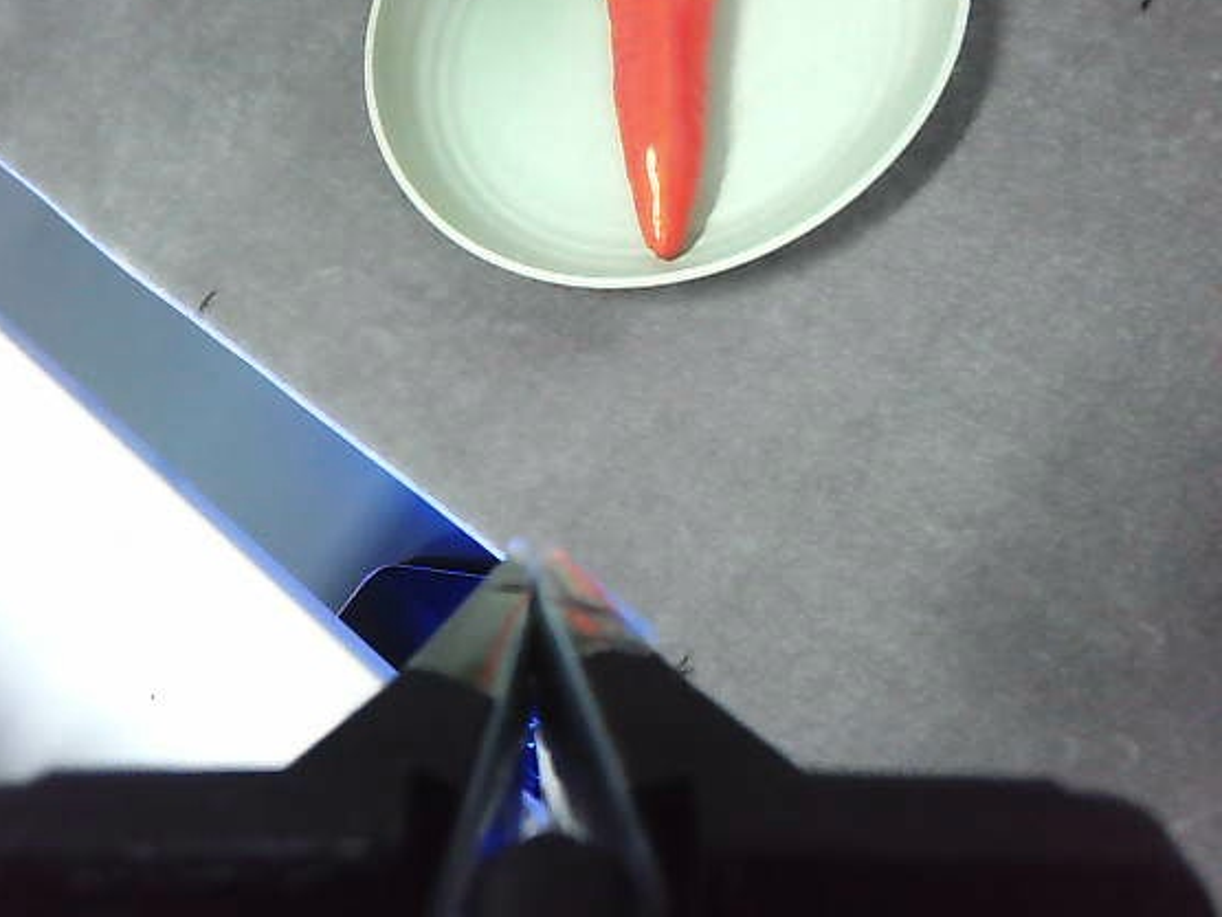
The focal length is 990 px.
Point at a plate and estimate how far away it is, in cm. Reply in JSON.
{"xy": [475, 104], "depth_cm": 35.7}
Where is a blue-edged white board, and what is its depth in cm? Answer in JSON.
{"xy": [82, 522], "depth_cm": 38.8}
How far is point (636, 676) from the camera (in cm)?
9.6
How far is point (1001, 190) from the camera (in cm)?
30.0
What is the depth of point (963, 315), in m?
0.292
